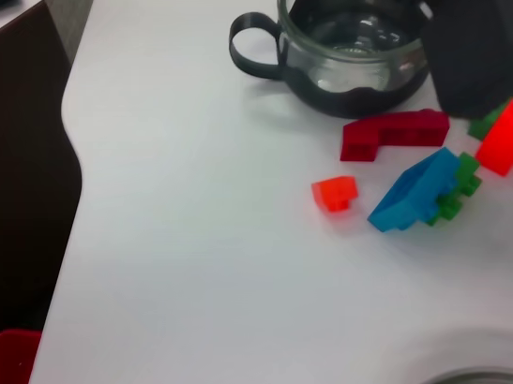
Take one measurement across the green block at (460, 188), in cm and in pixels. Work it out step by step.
True size: about 2.8 cm
Edge pixels: (445, 218), (476, 159)
Apparent size = sqrt((476 - 445)^2 + (218 - 159)^2) = 67 px
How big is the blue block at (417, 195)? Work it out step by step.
True size: about 3.8 cm
Edge pixels: (392, 229), (451, 153)
Apparent size = sqrt((451 - 392)^2 + (229 - 153)^2) = 96 px
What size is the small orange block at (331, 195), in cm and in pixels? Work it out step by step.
True size: about 1.8 cm
Edge pixels: (315, 199), (356, 190)
Apparent size = sqrt((356 - 315)^2 + (199 - 190)^2) = 42 px
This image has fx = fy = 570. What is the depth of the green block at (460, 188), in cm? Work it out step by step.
Distance = focal length * true size / apparent size = 570 * 2.8 / 67 = 23.8 cm
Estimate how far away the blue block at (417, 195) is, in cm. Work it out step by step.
Distance = focal length * true size / apparent size = 570 * 3.8 / 96 = 22.6 cm
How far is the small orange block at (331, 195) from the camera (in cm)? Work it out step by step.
Distance = focal length * true size / apparent size = 570 * 1.8 / 42 = 24.4 cm
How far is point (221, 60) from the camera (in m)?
0.310
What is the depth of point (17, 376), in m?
0.709
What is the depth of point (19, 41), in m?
0.648
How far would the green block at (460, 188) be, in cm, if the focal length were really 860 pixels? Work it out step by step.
Distance = focal length * true size / apparent size = 860 * 2.8 / 67 = 35.9 cm
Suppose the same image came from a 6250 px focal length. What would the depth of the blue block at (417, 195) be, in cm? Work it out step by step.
Distance = focal length * true size / apparent size = 6250 * 3.8 / 96 = 247.4 cm
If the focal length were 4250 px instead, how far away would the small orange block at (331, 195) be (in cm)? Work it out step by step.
Distance = focal length * true size / apparent size = 4250 * 1.8 / 42 = 182.1 cm
